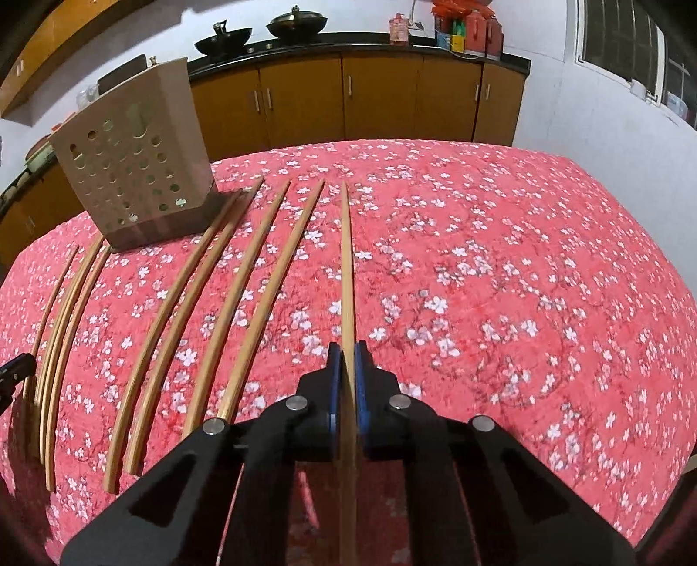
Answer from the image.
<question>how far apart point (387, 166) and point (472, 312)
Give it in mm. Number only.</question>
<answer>187</answer>
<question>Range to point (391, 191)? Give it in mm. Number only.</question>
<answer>229</answer>
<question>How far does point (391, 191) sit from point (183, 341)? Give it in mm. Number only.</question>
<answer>202</answer>
